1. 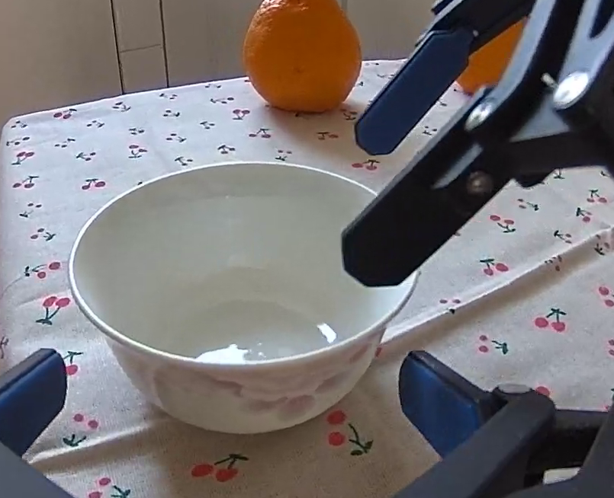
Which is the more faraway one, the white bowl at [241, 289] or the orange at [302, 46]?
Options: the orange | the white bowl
the orange
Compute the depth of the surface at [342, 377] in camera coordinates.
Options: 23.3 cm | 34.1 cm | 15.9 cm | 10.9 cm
15.9 cm
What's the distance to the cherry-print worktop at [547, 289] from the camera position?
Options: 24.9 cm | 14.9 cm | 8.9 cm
24.9 cm
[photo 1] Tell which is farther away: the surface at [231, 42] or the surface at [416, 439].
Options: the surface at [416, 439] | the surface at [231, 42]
the surface at [231, 42]
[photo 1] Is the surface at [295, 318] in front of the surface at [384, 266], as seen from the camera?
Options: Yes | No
No
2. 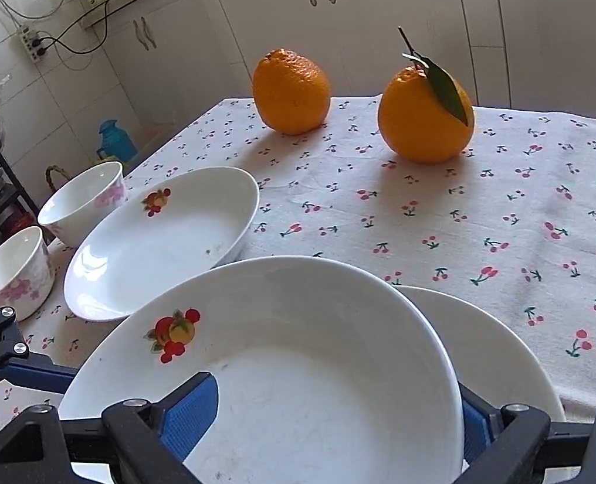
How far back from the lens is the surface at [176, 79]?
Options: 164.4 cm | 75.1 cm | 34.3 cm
164.4 cm
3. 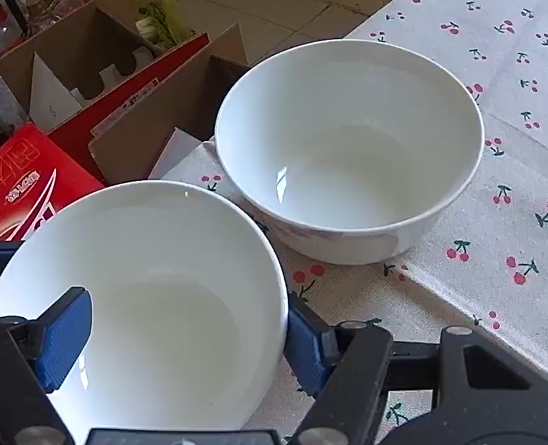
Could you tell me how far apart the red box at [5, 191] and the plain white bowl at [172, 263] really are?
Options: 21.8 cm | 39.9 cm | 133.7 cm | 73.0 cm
39.9 cm
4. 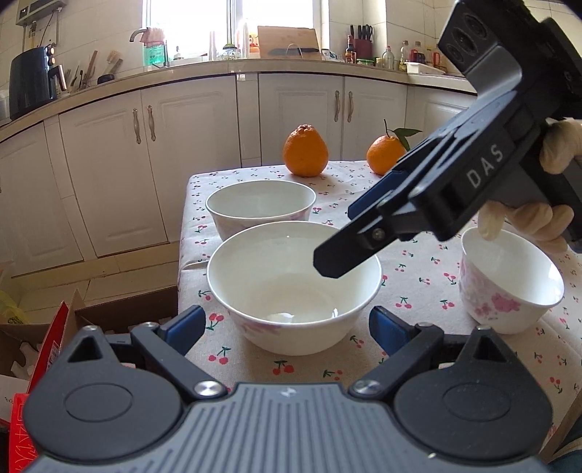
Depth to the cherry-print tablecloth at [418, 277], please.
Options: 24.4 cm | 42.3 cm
24.4 cm
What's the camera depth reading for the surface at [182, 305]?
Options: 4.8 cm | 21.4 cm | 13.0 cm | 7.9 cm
21.4 cm
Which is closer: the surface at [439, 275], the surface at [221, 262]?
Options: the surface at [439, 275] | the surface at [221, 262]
the surface at [221, 262]
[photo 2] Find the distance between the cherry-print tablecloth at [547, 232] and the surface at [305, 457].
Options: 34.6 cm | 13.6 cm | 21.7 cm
21.7 cm
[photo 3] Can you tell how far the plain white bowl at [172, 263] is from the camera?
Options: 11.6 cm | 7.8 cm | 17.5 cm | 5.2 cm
17.5 cm
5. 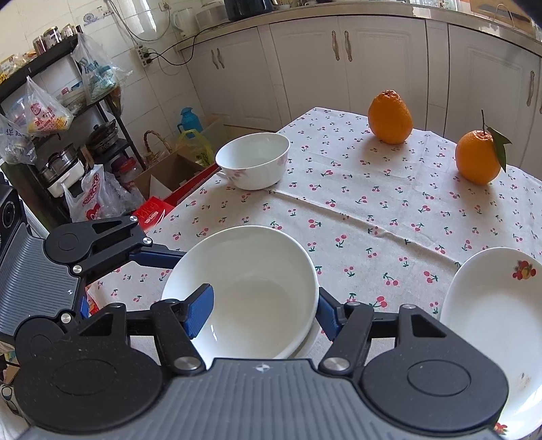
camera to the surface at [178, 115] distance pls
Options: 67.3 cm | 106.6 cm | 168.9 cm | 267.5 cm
168.9 cm
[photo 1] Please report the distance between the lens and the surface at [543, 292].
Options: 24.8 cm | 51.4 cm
24.8 cm
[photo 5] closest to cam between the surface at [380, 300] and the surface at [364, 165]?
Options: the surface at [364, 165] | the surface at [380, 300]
the surface at [380, 300]
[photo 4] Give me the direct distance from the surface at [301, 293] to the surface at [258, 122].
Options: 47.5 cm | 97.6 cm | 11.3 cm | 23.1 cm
97.6 cm
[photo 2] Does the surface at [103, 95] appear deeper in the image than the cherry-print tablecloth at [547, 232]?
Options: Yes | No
Yes
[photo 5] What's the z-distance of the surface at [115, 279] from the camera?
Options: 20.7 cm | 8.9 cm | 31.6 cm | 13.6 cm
31.6 cm
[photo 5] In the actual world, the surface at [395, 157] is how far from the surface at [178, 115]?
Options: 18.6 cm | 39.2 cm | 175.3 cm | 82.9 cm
175.3 cm
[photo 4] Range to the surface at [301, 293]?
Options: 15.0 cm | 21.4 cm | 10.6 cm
21.4 cm
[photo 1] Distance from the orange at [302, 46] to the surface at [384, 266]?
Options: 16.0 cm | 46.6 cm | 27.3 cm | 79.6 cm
27.3 cm
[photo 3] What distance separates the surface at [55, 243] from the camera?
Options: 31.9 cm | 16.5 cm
16.5 cm
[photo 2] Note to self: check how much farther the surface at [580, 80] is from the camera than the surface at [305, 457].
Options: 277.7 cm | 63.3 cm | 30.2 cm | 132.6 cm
63.3 cm
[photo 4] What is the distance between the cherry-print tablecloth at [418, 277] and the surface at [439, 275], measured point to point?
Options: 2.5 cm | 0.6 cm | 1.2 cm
2.5 cm
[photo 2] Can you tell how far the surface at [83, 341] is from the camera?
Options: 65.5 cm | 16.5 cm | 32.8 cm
32.8 cm
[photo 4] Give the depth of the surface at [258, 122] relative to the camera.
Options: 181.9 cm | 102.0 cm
102.0 cm
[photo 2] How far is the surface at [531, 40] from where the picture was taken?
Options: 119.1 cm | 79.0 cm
79.0 cm
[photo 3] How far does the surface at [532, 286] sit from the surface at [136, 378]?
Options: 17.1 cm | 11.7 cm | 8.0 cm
17.1 cm
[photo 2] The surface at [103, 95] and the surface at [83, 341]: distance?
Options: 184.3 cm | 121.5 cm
184.3 cm
